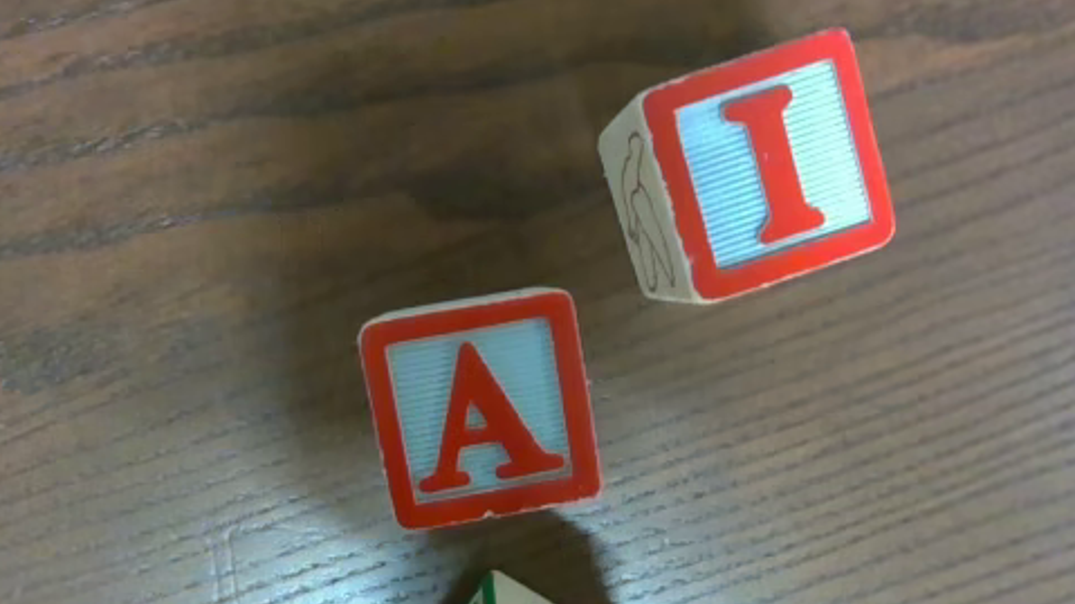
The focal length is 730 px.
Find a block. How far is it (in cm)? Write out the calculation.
Position in the image: (739, 151)
Endpoints: (715, 67), (781, 279)
Span in pixels = √((781 − 715)² + (279 − 67)²) = 222 px
Physical span ≈ 2.9 cm
Depth = focal length × physical span / span in pixels = 730 × 2.9 / 222 = 9.5 cm
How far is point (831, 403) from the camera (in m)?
0.13
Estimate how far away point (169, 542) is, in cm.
13.1
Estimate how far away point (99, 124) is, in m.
0.12
